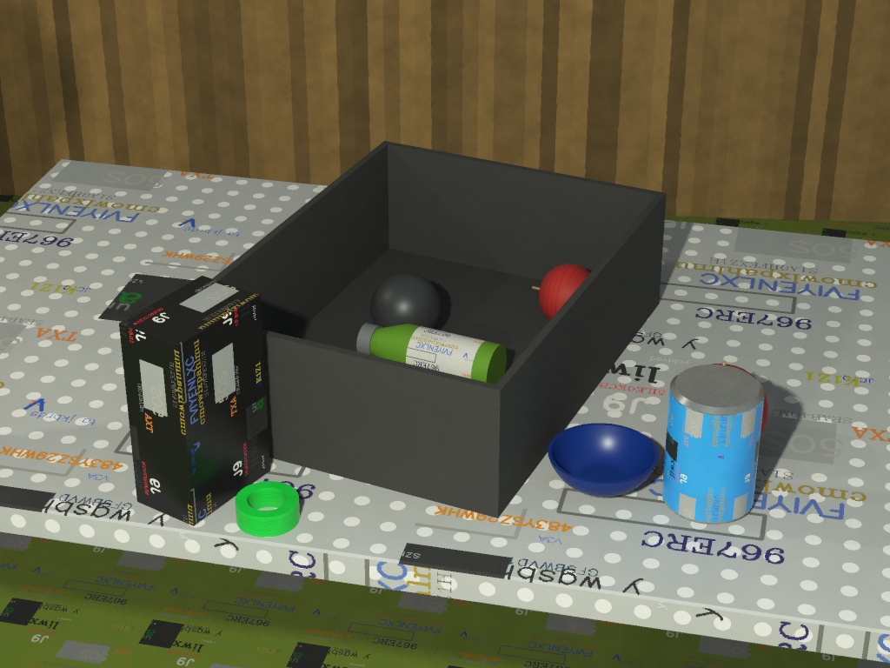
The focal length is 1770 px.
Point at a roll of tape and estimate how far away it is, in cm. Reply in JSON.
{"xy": [267, 518], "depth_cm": 139.3}
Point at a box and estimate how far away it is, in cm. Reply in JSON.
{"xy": [196, 397], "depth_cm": 137.0}
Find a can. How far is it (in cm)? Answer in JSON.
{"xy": [712, 444], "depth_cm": 137.5}
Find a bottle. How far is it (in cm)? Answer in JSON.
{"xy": [435, 350], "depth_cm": 157.8}
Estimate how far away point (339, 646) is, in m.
2.748
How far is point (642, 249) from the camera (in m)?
1.647
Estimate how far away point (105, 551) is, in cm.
296.3
